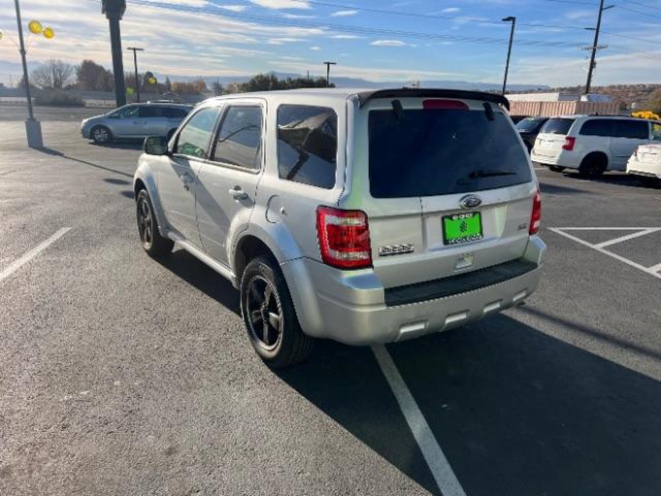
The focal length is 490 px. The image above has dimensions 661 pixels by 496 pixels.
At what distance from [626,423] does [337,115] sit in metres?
2.54

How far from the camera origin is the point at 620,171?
13.9 metres

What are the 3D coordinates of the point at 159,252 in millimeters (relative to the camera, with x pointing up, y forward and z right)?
(-50, 5594, -1963)

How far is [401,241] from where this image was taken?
282 centimetres

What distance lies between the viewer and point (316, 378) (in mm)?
3369

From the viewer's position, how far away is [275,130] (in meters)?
3.33

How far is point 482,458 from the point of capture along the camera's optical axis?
2615 mm

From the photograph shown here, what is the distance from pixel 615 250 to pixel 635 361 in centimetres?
354

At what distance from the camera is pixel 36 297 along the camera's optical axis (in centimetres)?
452

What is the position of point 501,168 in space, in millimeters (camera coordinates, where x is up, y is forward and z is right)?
(537, 3277, 1153)

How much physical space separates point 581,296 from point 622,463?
8.59ft

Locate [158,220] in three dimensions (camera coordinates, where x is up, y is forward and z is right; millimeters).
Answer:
(292, 5199, -1840)

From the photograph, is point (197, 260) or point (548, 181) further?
point (548, 181)

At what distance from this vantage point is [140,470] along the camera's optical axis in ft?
8.14

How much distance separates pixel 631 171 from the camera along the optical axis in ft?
41.5

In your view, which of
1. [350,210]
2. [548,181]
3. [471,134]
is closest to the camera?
[350,210]

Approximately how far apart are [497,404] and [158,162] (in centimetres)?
394

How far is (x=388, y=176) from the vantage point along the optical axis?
9.12ft

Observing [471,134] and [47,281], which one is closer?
[471,134]

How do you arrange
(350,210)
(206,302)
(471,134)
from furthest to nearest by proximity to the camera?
(206,302) → (471,134) → (350,210)

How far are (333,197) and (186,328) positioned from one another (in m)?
2.03

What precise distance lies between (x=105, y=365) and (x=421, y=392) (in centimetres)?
220
